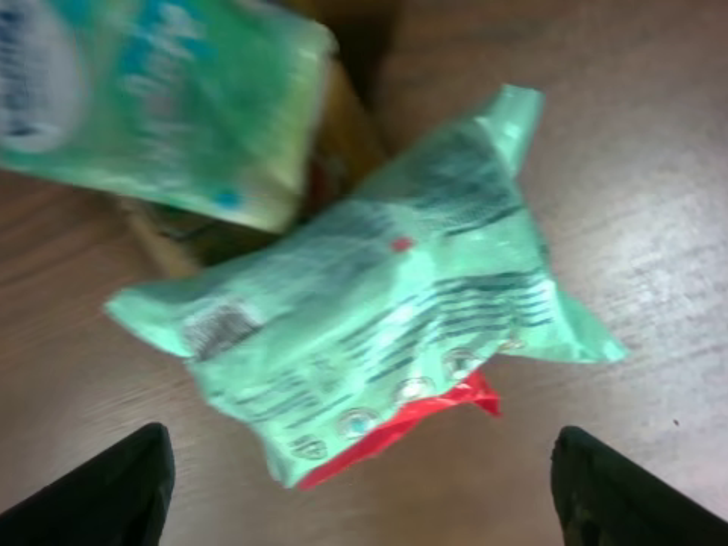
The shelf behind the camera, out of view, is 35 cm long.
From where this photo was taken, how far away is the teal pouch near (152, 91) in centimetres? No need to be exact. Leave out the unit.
11
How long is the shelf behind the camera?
The shelf behind the camera is 35 cm long.
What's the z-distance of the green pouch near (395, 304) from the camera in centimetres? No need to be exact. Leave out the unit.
12
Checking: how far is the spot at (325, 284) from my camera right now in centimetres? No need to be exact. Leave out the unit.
12
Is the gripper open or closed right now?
It's open.
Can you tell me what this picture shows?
A crumpled mint-green packet with printed lines of text and a red edge lies on a brown surface beside another green package, with two dark gripper fingers at the bottom corners.
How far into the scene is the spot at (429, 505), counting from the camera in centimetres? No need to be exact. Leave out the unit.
25
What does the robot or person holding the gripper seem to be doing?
It seems to be getting ready to pick up a crumpled green packet.
